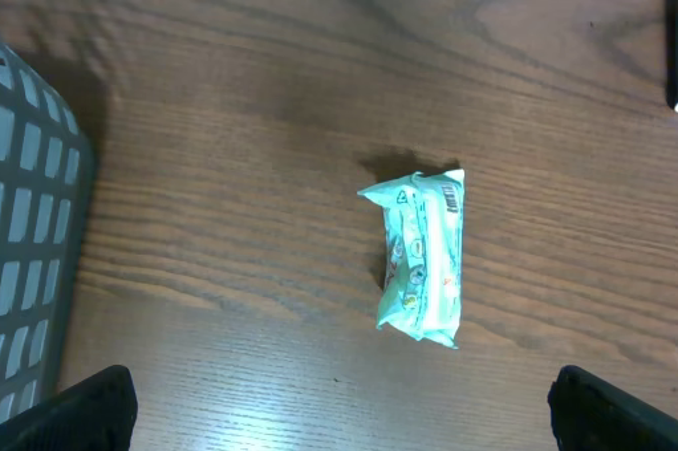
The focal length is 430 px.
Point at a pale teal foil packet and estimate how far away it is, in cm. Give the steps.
Position in the image: (419, 199)
Endpoints: (411, 175), (411, 334)
Apparent span = 334 - 175 = 159 px
Physical span: about 10.5 cm
Depth = focal length * physical span / apparent span = 430 * 10.5 / 159 = 28.4 cm
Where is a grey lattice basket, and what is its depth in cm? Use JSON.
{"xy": [0, 153], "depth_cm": 18.8}
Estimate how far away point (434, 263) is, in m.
0.281
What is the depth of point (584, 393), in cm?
8.0
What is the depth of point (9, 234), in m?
0.204
